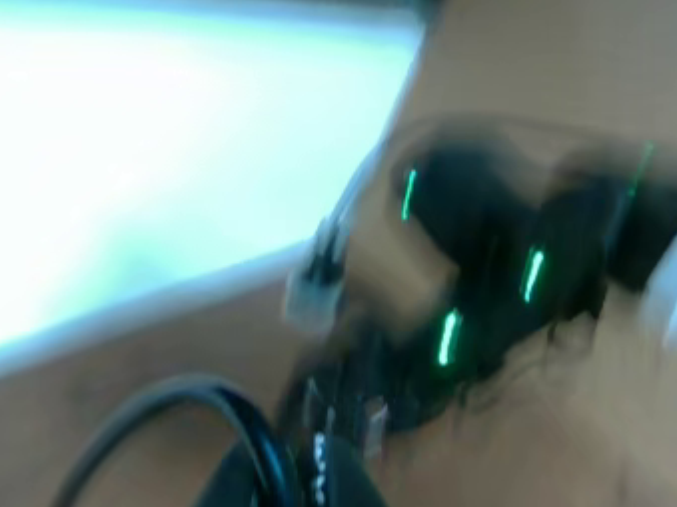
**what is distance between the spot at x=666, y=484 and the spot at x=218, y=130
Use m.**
Estimated: 0.736 metres.

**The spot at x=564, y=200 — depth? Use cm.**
Approximately 32.9 centimetres.

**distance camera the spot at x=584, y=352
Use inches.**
36.0 inches.

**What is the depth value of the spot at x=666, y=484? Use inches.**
34.9 inches, roughly.

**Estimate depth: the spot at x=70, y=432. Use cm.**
60.2 centimetres from the camera.

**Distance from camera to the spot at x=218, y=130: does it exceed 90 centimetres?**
no

